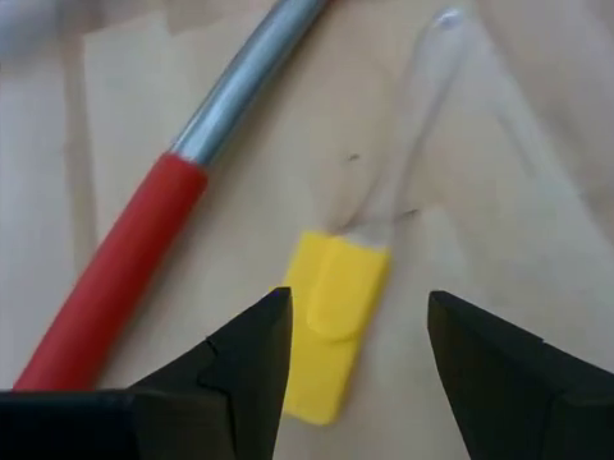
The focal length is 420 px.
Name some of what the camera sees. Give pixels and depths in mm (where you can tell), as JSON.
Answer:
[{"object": "small yellow spatula", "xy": [333, 325], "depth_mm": 138}, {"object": "steel shaft", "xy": [242, 83], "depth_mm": 170}, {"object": "clear handle", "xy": [415, 141]}]

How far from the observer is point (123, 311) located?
0.484 ft

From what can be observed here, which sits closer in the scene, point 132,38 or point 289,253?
point 289,253

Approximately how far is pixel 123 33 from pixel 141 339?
5.90 inches

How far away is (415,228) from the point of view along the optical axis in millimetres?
157

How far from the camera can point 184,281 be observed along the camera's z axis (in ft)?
0.521

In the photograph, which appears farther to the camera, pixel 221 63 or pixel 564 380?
pixel 221 63

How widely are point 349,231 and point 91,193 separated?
11.1 cm

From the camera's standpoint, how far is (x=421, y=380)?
14.0 cm

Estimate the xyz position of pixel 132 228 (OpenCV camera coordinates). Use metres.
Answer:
(-0.062, -0.001, 0.150)

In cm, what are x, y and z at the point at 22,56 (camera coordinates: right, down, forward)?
(-14.2, -8.7, 21.2)

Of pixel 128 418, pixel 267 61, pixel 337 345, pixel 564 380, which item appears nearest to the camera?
pixel 128 418

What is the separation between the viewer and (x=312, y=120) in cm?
17.5

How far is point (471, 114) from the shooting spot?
0.167 m

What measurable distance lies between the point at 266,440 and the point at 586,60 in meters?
0.189

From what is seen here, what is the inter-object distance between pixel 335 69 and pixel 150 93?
3.35 inches

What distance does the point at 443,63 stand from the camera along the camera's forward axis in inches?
6.91

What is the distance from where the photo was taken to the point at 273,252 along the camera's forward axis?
158mm
